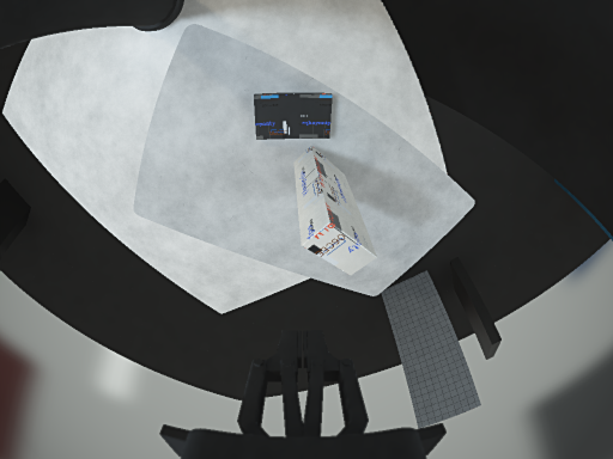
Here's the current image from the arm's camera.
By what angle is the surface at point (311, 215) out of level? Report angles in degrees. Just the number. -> 90
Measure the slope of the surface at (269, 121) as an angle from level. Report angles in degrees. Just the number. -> 0
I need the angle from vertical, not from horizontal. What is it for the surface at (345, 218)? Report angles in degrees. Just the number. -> 0
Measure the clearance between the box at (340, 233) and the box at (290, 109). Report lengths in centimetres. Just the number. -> 1.7
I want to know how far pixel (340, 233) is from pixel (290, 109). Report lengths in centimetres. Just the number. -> 21.2
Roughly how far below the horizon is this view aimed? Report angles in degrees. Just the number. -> 49
